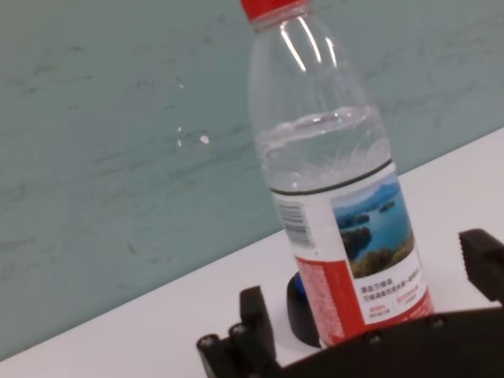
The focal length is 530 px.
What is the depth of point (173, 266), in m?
0.54
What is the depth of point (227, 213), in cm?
55.8
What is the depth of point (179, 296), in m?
0.50
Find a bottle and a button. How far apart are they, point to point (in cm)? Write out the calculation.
Bottle: at (334, 179), depth ≈ 23.9 cm
Button: at (300, 306), depth ≈ 35.4 cm
Difference across the image ≈ 8.5 cm
Depth difference = 35.4 − 23.9 = 11.5 cm
Straight-line distance = √(difference across the image² + depth difference²) = √(8.5² + 11.5²) = 14.3 cm
